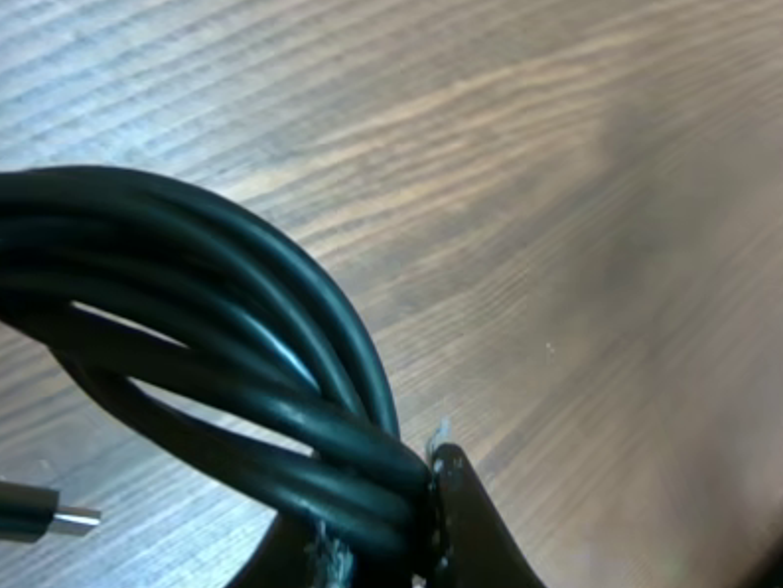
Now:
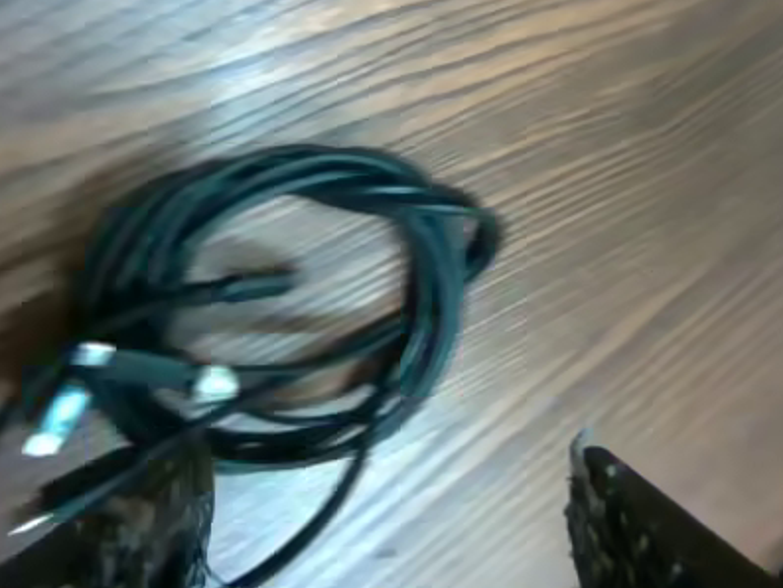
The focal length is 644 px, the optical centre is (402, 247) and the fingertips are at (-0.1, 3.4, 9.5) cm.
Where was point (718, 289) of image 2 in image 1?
[557, 412]
